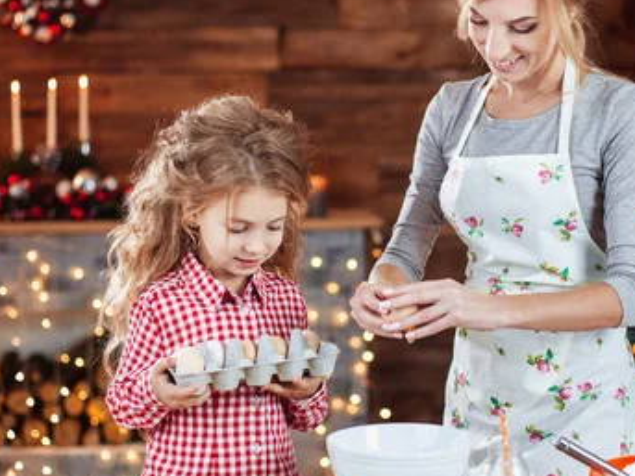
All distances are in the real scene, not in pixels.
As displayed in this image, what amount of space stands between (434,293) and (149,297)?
44 cm

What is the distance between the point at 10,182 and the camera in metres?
4.68

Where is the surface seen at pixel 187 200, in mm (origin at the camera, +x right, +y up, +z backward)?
(-197, 56, -2084)

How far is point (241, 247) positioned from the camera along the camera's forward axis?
6.70 feet

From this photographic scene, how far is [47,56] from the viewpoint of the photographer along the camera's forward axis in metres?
4.97

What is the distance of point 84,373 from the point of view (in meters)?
4.75

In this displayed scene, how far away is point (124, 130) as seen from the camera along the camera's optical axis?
500 centimetres

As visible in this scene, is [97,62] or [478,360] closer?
[478,360]

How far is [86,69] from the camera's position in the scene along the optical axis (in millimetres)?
4979

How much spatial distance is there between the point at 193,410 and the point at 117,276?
0.97 feet

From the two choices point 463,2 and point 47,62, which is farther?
point 47,62

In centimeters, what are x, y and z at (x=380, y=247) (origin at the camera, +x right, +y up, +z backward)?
(22, -3, -482)

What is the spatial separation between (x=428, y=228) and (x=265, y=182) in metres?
0.45

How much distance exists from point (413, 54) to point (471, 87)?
2.64m

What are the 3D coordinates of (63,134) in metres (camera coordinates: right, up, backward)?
(-0.92, 0.38, -5.00)

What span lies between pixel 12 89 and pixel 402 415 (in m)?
1.85

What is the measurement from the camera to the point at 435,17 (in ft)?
16.4

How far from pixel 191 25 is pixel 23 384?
1410 mm

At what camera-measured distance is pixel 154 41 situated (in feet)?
16.3

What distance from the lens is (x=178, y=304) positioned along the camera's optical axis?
2075mm

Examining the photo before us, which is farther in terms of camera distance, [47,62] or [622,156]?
[47,62]
